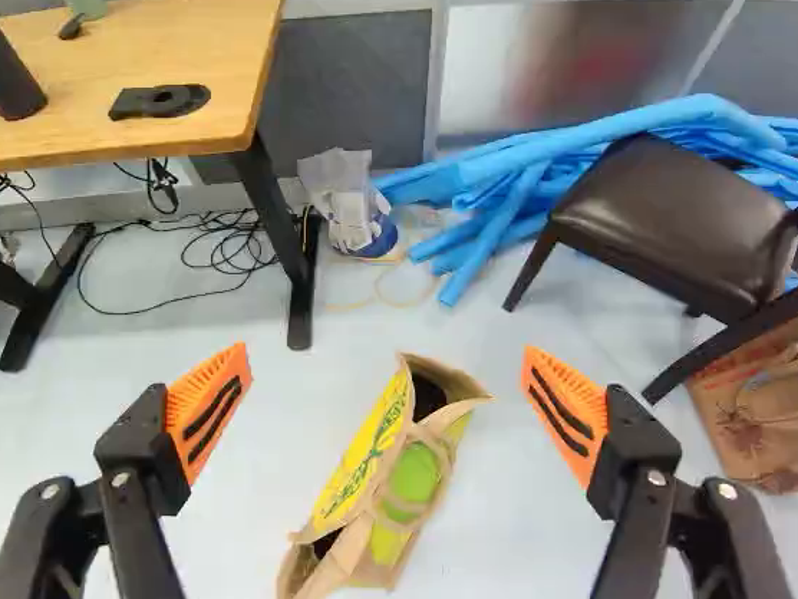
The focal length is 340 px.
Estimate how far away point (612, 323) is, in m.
1.057
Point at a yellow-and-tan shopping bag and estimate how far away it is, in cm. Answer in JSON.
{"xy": [366, 466], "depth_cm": 64.8}
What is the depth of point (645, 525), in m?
0.091
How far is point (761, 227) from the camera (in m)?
0.684
